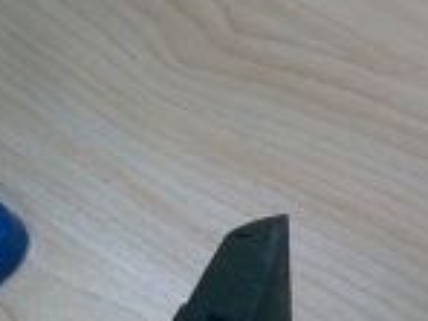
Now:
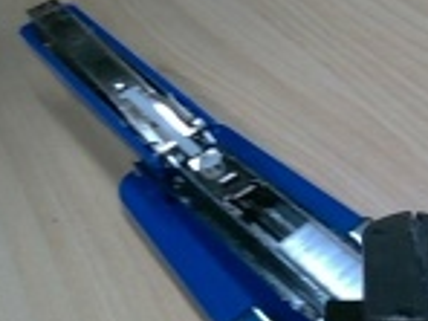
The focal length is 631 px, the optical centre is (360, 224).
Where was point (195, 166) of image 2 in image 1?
out of view
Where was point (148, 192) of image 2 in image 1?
out of view
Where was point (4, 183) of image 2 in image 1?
out of view
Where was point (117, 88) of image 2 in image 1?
out of view
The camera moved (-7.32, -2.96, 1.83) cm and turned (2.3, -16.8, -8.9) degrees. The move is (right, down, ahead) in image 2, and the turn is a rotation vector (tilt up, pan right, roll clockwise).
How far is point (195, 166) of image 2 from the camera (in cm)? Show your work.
In image 1: out of view, so can't triangulate
Depth: about 19.5 cm
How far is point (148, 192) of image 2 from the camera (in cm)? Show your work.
In image 1: out of view, so can't triangulate
Depth: about 21.8 cm
